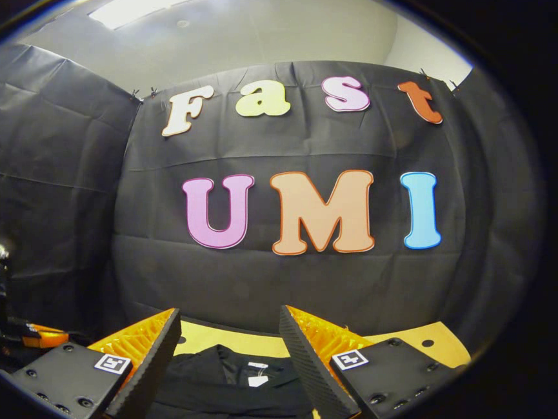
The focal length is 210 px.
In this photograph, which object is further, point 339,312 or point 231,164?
point 231,164

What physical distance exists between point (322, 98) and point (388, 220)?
1.909 ft

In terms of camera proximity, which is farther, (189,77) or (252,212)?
(189,77)

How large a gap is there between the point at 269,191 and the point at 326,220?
22.3 centimetres

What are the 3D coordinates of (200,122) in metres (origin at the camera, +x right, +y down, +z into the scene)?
(-0.315, -0.447, 0.830)

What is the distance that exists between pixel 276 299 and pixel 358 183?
1.743 feet

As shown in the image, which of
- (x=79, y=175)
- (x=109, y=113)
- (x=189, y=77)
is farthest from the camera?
(x=189, y=77)

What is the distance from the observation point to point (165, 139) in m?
0.85

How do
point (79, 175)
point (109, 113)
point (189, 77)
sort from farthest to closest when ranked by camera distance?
point (189, 77) > point (109, 113) > point (79, 175)

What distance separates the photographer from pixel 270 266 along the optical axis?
0.70 meters

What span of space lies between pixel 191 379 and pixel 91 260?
75.1cm

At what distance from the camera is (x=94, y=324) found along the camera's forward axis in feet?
1.79

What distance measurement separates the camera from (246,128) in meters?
0.79

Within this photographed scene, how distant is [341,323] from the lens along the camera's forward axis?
63.0 cm

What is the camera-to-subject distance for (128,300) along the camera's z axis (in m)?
0.76

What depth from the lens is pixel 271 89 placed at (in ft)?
2.63

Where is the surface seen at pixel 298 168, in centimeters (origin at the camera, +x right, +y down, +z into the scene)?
(7.5, -16.5, 73.8)

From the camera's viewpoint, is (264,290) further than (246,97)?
No

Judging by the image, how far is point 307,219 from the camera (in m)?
0.70

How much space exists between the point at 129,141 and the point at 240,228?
849 mm

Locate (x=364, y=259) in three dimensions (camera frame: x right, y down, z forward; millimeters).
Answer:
(294, 173, 659)

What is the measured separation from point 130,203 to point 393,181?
1118mm

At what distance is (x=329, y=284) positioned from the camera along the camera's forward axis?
0.66 m
